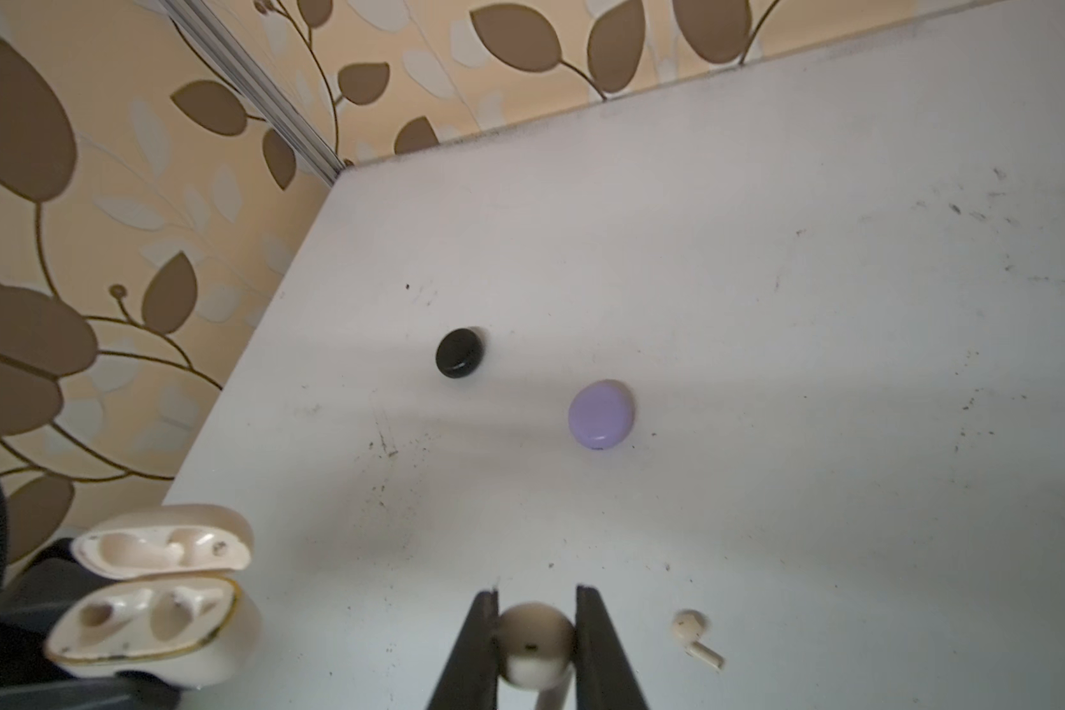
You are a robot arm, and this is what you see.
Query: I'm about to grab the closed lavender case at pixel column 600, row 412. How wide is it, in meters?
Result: Approx. 0.051 m
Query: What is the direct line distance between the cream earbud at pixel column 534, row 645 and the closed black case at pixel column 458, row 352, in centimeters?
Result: Approx. 35.5 cm
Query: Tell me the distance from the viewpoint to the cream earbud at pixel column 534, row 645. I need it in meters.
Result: Approx. 0.078 m
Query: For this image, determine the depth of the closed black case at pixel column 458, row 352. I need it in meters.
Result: Approx. 0.419 m
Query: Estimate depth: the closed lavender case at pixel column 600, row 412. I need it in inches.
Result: Approx. 13.0 in
